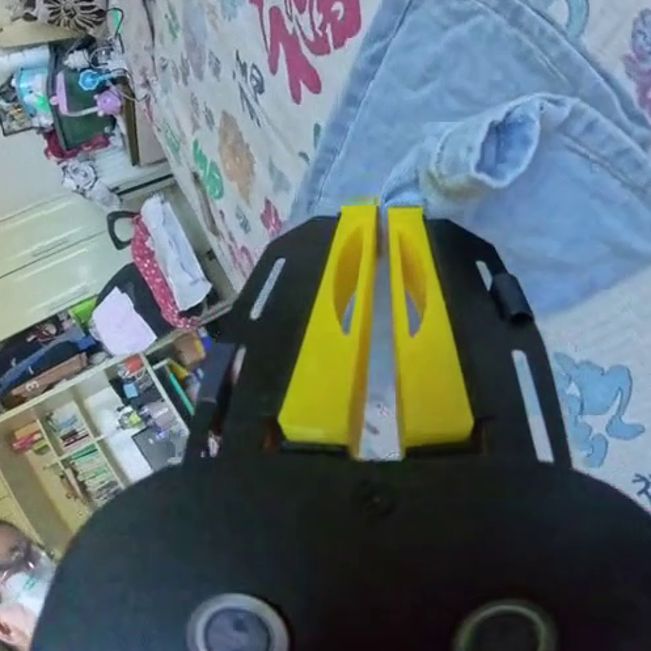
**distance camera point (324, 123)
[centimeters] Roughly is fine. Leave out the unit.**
40

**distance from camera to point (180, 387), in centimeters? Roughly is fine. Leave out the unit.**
258

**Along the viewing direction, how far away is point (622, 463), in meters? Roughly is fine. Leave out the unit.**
0.32

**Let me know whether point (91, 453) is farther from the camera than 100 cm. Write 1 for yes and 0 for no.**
1

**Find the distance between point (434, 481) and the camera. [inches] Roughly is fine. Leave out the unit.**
2

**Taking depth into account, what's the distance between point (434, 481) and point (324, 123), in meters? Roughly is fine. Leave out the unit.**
0.43

